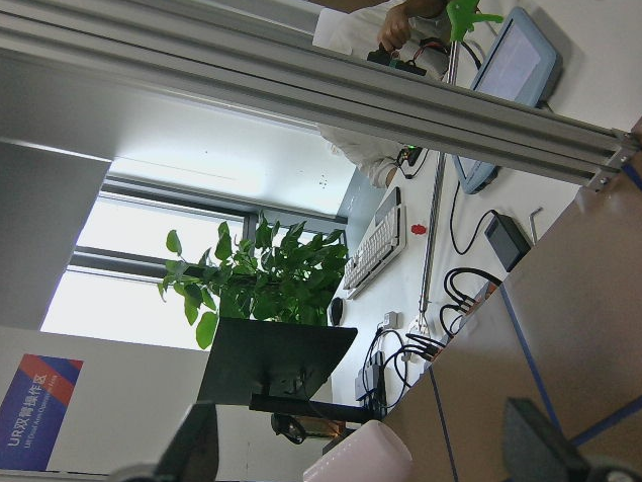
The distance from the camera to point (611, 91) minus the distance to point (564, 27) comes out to -117 millimeters.
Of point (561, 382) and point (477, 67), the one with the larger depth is point (477, 67).
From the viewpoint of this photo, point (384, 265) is 1340 millimeters away.
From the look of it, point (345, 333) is 1076 millimeters from the camera.
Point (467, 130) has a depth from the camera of 471 millimeters.
